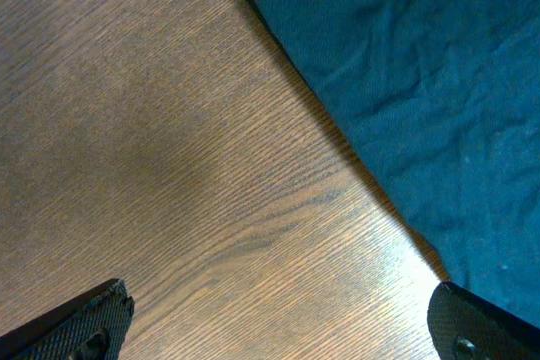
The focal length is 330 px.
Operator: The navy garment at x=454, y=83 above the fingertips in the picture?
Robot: yes
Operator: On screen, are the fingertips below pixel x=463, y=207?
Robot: yes
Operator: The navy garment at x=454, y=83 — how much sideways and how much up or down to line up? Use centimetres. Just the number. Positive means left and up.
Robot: (-10.0, +4.4)
